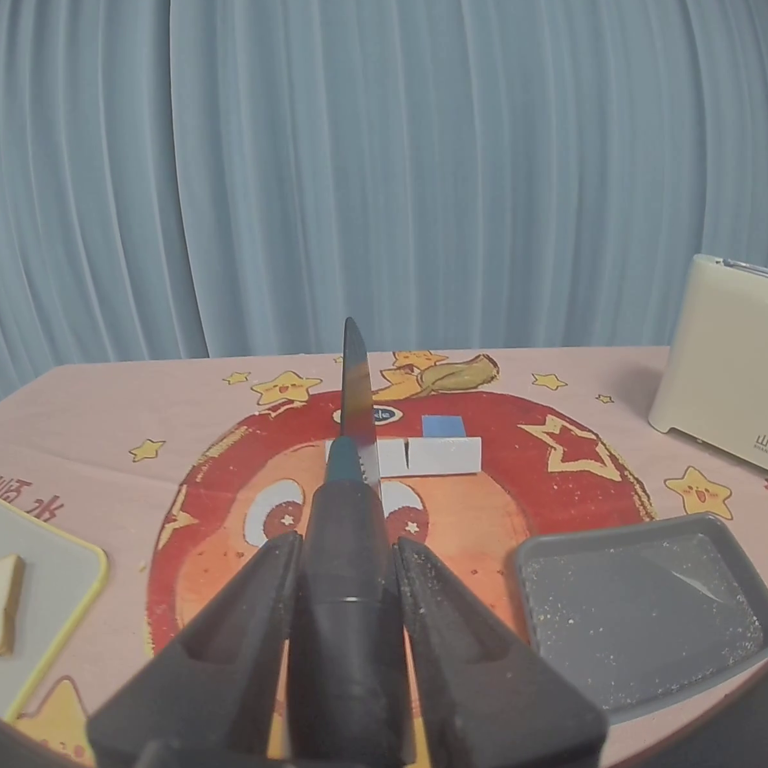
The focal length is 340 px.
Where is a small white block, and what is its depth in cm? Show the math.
Pixel: (430, 456)
Edge pixels: (407, 456), (480, 455)
Apparent size = √((480 − 407)² + (456 − 455)²) = 73 px
Actual size ≈ 5.4 cm
Distance = focal length × actual size / apparent size = 340 × 5.4 / 73 = 25.2 cm
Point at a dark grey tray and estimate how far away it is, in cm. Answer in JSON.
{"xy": [603, 594], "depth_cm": 13.1}
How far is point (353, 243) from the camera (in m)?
0.879
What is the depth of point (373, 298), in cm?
94.3
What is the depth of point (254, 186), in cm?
82.3
